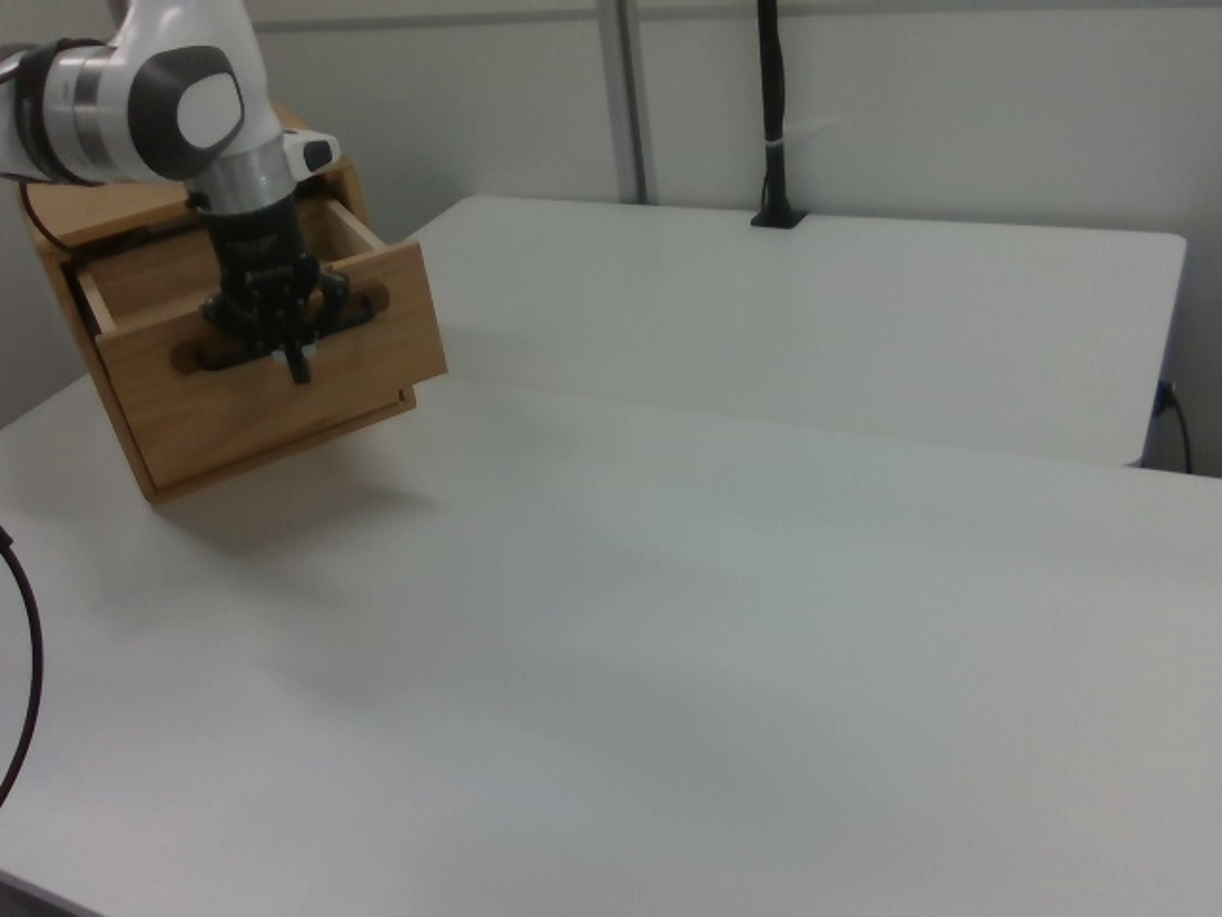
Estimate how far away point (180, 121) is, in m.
0.816
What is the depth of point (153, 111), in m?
0.803
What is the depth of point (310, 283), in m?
1.016
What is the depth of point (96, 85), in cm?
80.3
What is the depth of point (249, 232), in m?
0.954
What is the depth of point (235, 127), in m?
0.867
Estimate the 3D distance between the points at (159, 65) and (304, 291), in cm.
24.9
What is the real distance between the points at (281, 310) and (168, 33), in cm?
26.2
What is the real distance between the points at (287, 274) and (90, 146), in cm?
21.7
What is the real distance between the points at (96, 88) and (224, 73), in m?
0.091
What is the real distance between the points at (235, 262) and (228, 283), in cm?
3.8
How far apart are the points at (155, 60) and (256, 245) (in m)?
0.184
